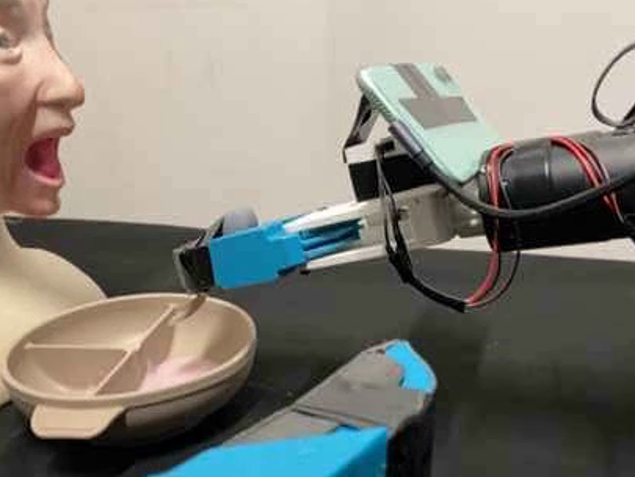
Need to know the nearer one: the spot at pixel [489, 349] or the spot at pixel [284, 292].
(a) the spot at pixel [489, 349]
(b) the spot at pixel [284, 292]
a
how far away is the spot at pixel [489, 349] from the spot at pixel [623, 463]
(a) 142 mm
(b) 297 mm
a
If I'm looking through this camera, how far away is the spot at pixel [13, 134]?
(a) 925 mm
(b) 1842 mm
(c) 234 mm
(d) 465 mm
d
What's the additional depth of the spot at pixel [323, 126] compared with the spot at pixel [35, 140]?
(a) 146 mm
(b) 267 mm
b
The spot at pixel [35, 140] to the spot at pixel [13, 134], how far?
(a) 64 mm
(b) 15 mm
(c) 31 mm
b
